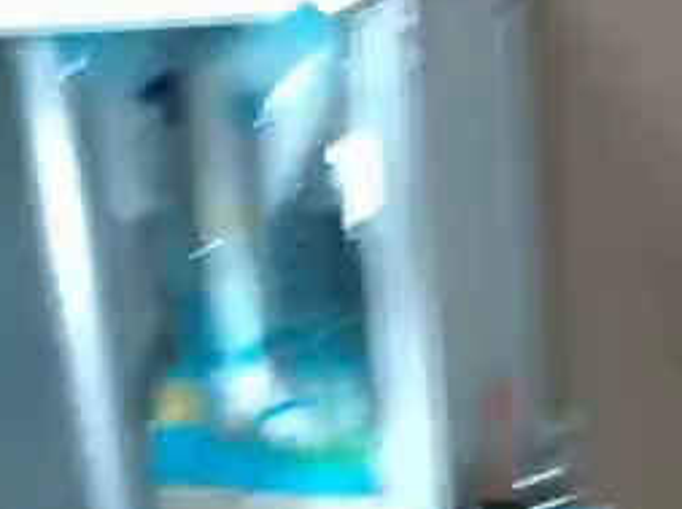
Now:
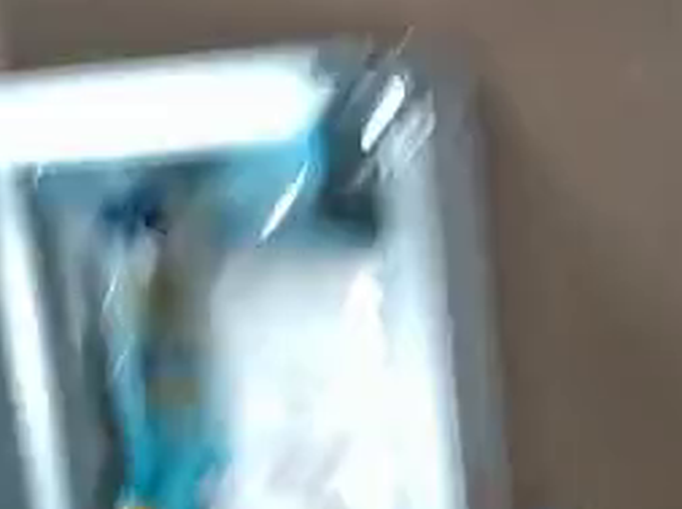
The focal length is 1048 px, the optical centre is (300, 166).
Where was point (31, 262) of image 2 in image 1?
[67, 136]
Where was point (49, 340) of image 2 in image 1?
[87, 215]
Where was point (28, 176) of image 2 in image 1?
[63, 47]
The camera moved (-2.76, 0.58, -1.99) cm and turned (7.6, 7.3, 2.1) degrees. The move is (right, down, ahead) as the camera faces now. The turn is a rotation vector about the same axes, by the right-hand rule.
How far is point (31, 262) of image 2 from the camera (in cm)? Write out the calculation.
In image 1: (67, 136)
Lens distortion: small
Without the rotation = (67, 136) rotated by (-7.6, -7.3, -2.1) degrees = (-78, 289)
Disparity in x = -78 - 31 = -109 px
Pixels from centre = -78 - 300 = -378 px
Depth = (focal length × move right - pixels from centre × move ahead) / disparity = (1048 × (-2.76) - (-378) × (-1.99)) / (-109) = (-2892.48 - 752.22) / (-109) = -3644.7 / (-109) = 33.4 cm
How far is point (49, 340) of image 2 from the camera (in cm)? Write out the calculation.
In image 1: (87, 215)
Lens distortion: small
Without the rotation = (87, 215) rotated by (-7.6, -7.3, -2.1) degrees = (-57, 371)
Disparity in x = -57 - 49 = -106 px
Pixels from centre = -57 - 300 = -357 px
Depth = (focal length × move right - pixels from centre × move ahead) / disparity = (1048 × (-2.76) - (-357) × (-1.99)) / (-106) = (-2892.48 - 710.43) / (-106) = -3602.91 / (-106) = 34.0 cm
